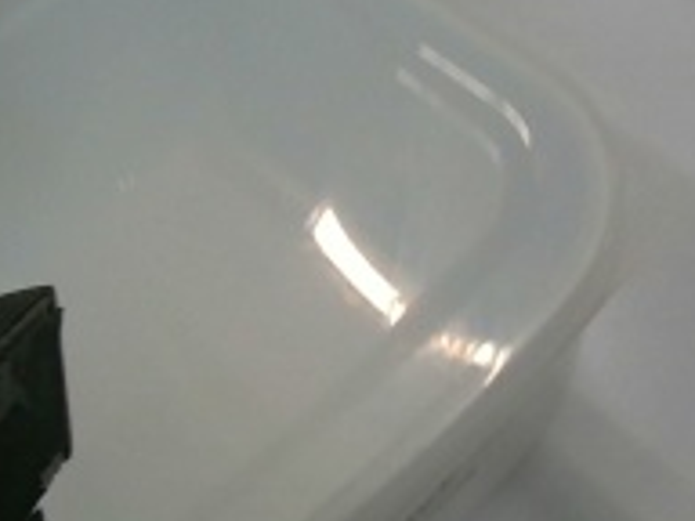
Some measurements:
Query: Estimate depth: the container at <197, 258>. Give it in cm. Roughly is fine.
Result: It's about 19 cm away.
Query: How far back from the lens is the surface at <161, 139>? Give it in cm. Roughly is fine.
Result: Approximately 21 cm.
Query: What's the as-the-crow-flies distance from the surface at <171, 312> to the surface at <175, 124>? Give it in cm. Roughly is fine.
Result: Roughly 6 cm.
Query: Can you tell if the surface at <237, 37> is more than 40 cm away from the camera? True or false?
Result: False
